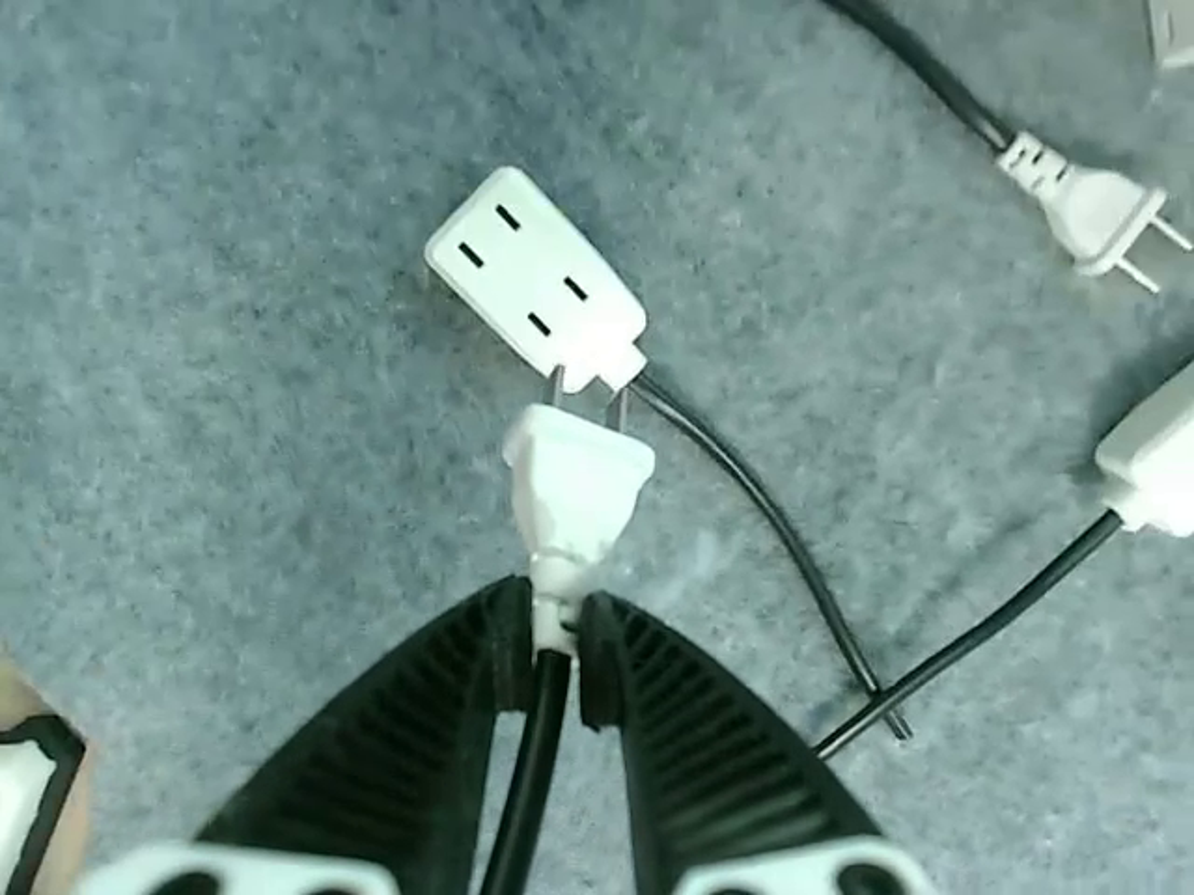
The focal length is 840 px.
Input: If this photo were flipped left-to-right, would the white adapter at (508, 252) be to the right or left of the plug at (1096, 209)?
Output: right
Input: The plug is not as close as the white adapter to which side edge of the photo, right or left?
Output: left
